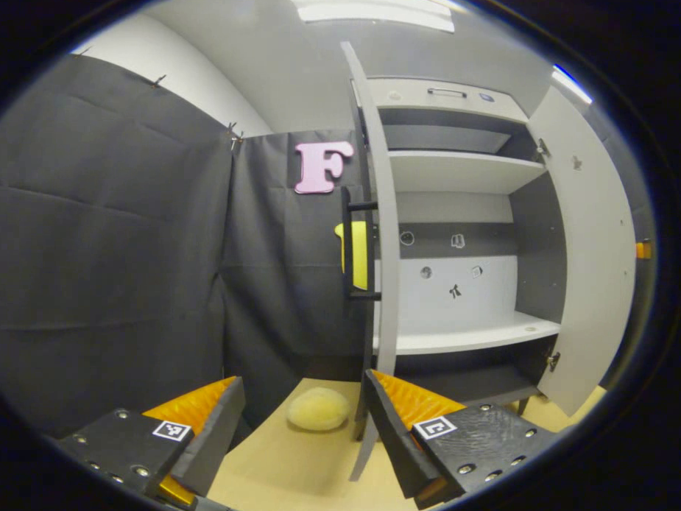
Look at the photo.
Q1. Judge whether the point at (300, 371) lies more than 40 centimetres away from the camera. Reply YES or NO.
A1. YES

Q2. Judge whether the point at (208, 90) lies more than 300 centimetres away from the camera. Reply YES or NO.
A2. NO

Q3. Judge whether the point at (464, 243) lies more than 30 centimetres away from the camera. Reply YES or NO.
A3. YES

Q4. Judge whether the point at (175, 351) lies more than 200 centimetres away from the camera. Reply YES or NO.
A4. NO

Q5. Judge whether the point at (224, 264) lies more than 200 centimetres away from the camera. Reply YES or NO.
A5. NO

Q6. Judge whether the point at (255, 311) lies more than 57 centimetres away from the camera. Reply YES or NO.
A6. YES

